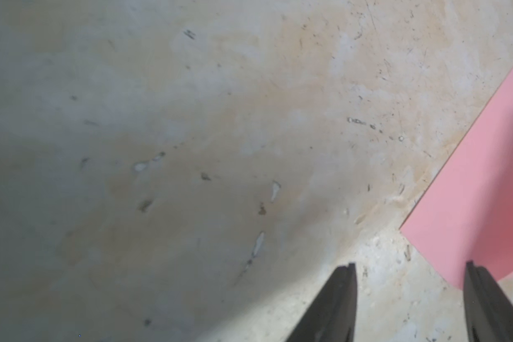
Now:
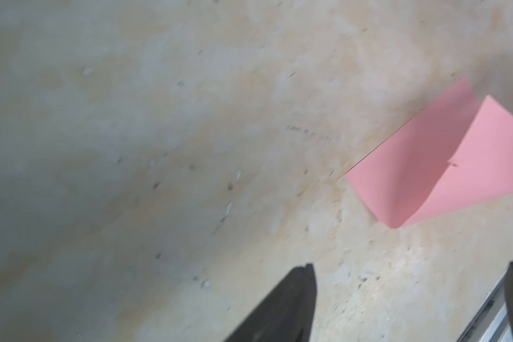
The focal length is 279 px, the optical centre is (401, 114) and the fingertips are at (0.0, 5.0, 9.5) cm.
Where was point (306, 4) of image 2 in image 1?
out of view
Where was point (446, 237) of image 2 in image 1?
out of view
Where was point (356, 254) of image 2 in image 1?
[425, 307]
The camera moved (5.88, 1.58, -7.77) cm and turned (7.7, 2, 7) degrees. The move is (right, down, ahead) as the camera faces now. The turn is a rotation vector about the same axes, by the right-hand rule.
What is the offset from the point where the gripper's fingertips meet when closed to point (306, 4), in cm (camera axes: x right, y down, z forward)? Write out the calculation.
In image 1: out of view, so can't triangulate
Depth by eye ≈ 25.5 cm
Right of the camera ≈ -8.8 cm
Down from the camera ≈ -9.5 cm
Offset = (right, down, depth) - fingertips = (-8.8, -9.5, 25.5) - (0.0, 5.0, 9.5) = (-8.8, -14.5, 16.0) cm
Between the fingers? no
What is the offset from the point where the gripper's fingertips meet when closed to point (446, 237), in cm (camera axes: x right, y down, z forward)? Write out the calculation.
In image 1: out of view, so can't triangulate
Depth by eye ≈ 26.9 cm
Right of the camera ≈ 4.3 cm
Down from the camera ≈ 11.0 cm
Offset = (right, down, depth) - fingertips = (4.3, 11.0, 26.9) - (0.0, 5.0, 9.5) = (4.3, 6.0, 17.4) cm
Between the fingers? no
